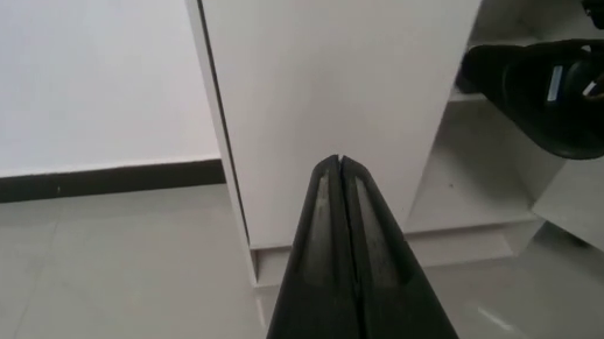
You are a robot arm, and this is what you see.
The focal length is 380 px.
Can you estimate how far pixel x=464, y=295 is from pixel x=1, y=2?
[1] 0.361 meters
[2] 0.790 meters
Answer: [2]
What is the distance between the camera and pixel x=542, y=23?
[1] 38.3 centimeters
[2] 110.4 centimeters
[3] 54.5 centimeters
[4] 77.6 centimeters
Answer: [3]
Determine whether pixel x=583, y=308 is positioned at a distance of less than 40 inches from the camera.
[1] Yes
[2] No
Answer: [1]
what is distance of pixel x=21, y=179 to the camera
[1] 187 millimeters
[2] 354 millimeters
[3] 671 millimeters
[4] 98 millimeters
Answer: [3]
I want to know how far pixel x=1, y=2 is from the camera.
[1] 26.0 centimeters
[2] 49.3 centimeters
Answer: [2]
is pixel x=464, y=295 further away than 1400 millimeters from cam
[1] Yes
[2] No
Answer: [2]
